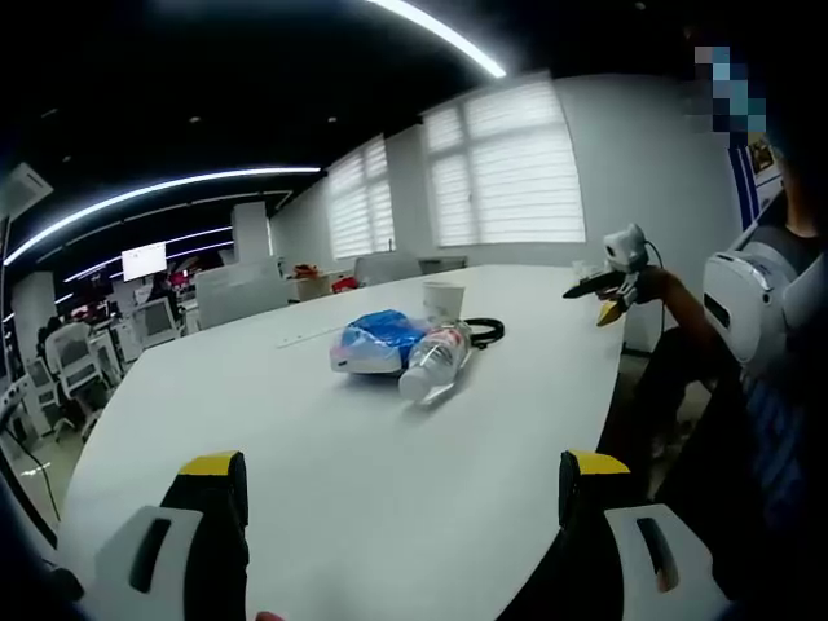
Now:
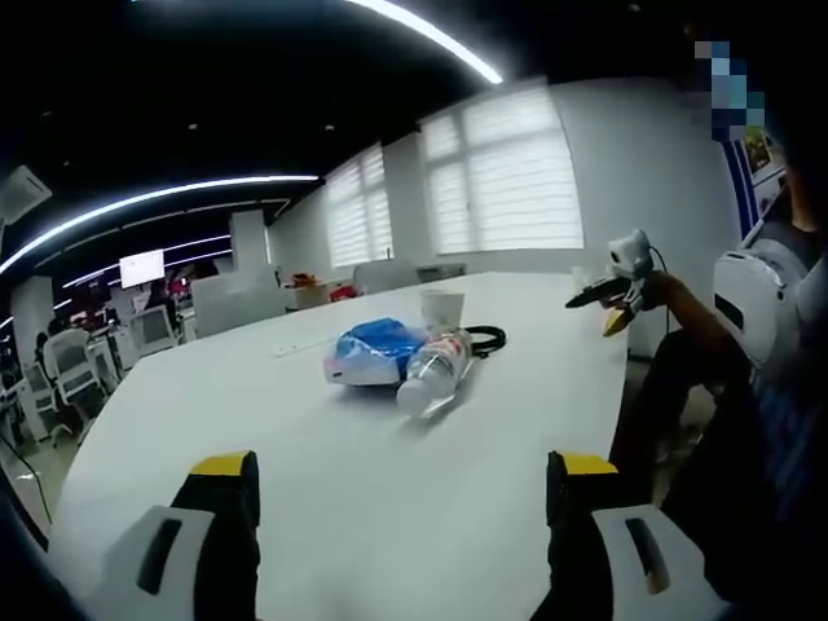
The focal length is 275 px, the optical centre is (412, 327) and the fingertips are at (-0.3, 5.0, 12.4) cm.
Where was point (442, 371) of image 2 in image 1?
[442, 361]
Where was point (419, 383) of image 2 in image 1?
[420, 372]
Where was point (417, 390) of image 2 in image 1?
[418, 378]
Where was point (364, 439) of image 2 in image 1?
[365, 427]
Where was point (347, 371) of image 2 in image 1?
[352, 360]
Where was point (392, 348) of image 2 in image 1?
[395, 338]
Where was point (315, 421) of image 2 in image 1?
[318, 409]
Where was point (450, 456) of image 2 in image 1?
[449, 441]
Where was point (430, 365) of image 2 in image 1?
[430, 355]
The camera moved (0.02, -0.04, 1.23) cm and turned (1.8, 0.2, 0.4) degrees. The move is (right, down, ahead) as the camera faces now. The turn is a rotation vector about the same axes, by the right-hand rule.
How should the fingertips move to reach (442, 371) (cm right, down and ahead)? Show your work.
Same point in image 1: (442, 361)
Lens distortion: small
Without the rotation = (442, 361) rotated by (-1.8, -0.2, -0.4) degrees = (441, 370)
Shift in x = 441 - 442 = -1 px, too small to triangulate
Estimated depth ≈ 28.6 cm
Right of the camera = (x - centre x) · depth / focal length = (442 - 412) · 28.6 / 275 = 3.1 cm
Down from the camera = (y - centre y) · depth / focal length = (371 - 327) · 28.6 / 275 = 4.6 cm
Offset = (right, down, depth) - fingertips = (3.1, 4.6, 28.6) - (-0.3, 5.0, 12.4) = (3.4, -0.4, 16.2) cm
If I closed now, would that point be between the fingertips? no
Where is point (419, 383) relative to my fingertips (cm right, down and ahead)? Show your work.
Same point in image 1: (420, 372)
Lens distortion: small
Without the rotation = (420, 372) rotated by (-1.8, -0.2, -0.4) degrees = (419, 381)
Shift in y = 381 - 383 = -2 px, too small to triangulate
Estimated depth ≈ 26.3 cm
Right of the camera = (x - centre x) · depth / focal length = (419 - 412) · 26.3 / 275 = 0.7 cm
Down from the camera = (y - centre y) · depth / focal length = (383 - 327) · 26.3 / 275 = 5.4 cm
Offset = (right, down, depth) - fingertips = (0.7, 5.4, 26.3) - (-0.3, 5.0, 12.4) = (1.0, 0.4, 13.9) cm
If I closed now, would that point be between the fingertips? no
